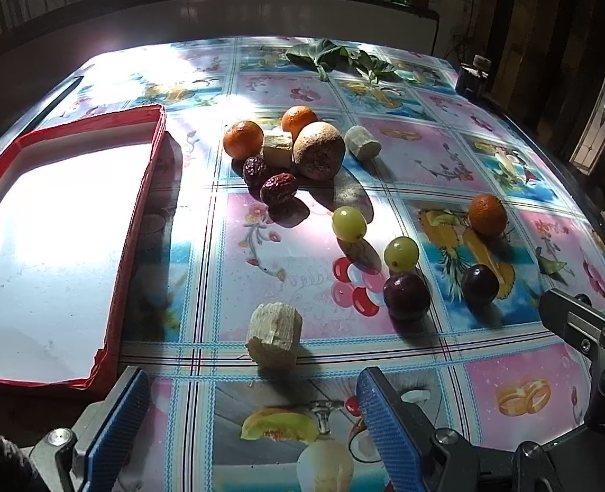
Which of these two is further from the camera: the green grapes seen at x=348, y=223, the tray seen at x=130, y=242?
It would be the green grapes.
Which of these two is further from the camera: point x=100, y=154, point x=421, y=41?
It would be point x=421, y=41.
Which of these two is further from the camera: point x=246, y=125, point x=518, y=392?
It would be point x=246, y=125.
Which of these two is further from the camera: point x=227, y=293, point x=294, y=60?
It would be point x=294, y=60.
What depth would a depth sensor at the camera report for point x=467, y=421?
Estimated at 14.7 cm.
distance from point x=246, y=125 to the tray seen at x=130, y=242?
roughly 15.0 cm
